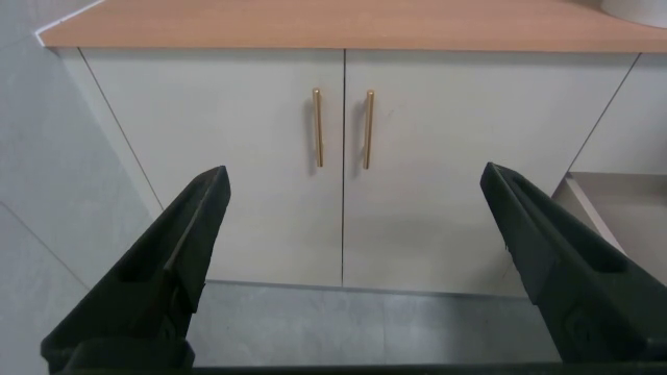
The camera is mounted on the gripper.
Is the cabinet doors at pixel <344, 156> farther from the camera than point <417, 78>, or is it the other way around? The cabinet doors at pixel <344, 156> is further away.
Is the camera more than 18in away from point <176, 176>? yep
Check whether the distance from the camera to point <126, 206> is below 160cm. yep
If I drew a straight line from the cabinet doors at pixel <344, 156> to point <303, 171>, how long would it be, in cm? Close to 8.4cm.
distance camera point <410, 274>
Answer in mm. Somewhere near 883mm.
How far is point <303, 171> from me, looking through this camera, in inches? 25.2in.
